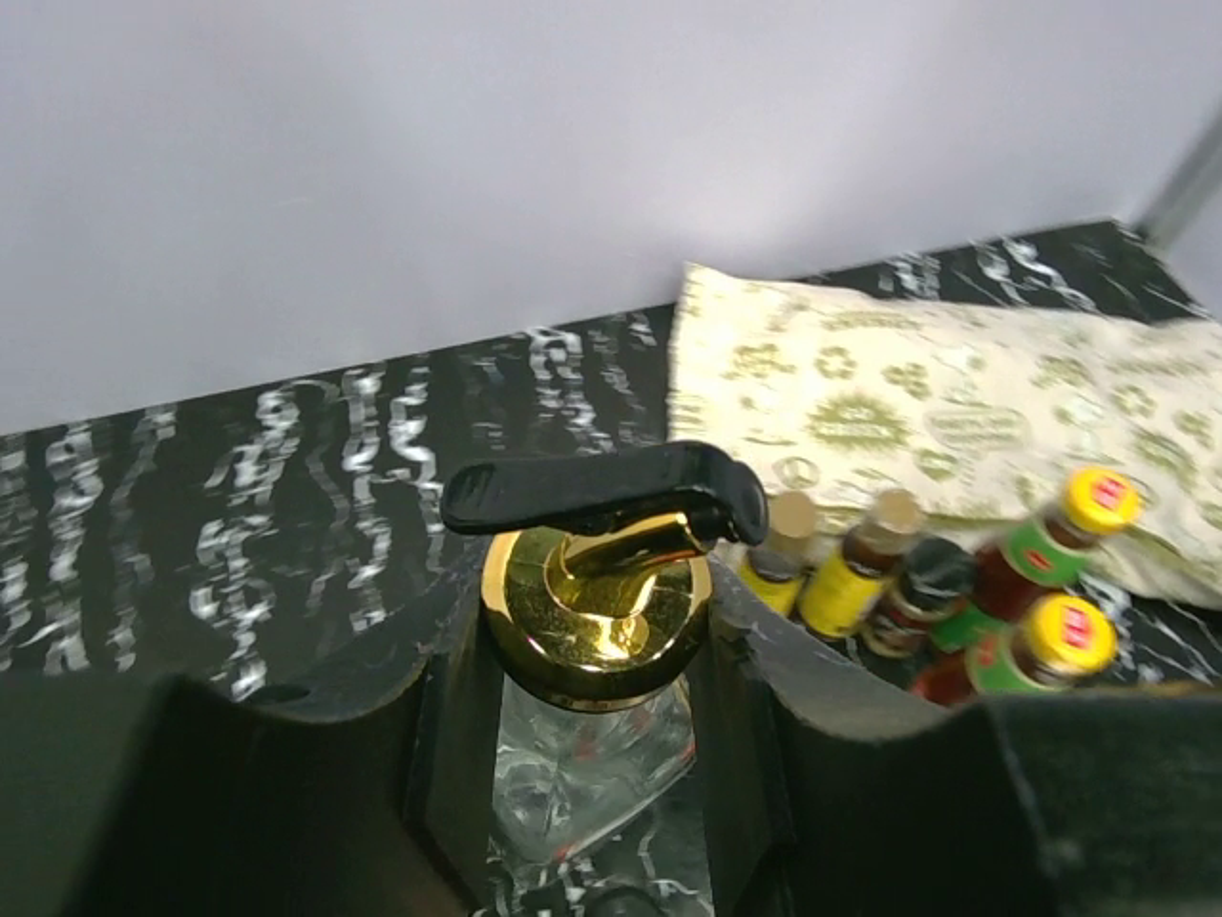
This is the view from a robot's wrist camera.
how wide the small dark bottle seen at <930, 591> is? Answer: It's about 0.036 m across.
How much distance separates the camera from the small dark bottle seen at <930, 591>? Answer: That's 0.418 m.
